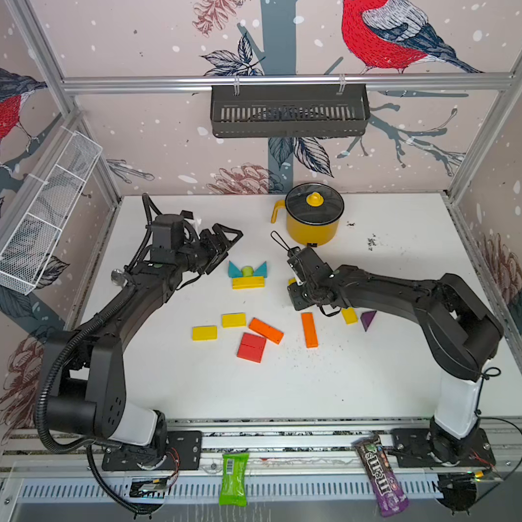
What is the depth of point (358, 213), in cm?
119.8
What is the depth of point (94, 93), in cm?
99.7
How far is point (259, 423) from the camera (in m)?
0.81
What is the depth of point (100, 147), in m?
0.97
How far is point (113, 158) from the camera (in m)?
1.15
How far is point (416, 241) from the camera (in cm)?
111.7
